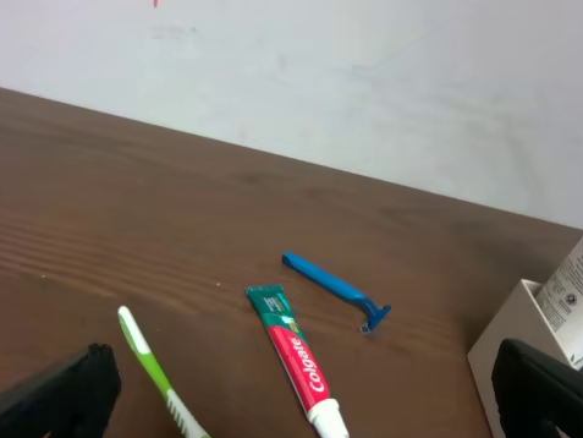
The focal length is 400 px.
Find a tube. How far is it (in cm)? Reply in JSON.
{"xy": [267, 295], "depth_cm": 33.5}
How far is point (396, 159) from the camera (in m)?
0.611
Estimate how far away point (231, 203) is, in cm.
46.6
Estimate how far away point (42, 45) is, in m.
0.543
